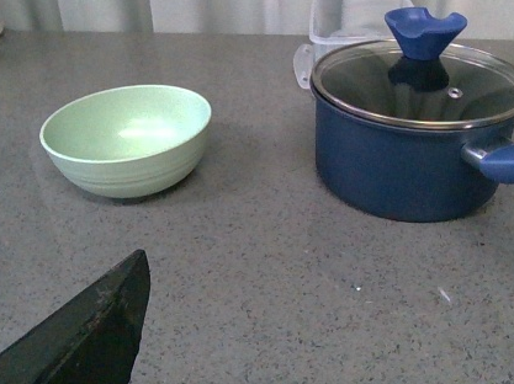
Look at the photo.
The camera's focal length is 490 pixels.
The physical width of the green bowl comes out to 12.3 centimetres.
